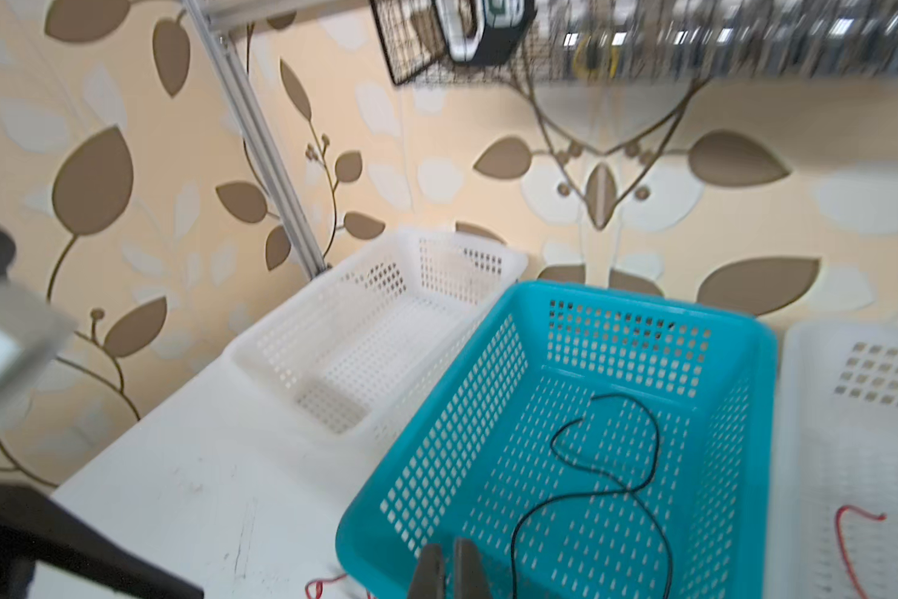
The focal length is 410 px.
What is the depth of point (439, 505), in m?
0.396
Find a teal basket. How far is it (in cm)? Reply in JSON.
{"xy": [567, 343], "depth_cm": 49.6}
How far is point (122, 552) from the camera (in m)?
0.163
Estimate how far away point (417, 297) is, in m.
0.698
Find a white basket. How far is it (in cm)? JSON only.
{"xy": [894, 403], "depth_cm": 35.9}
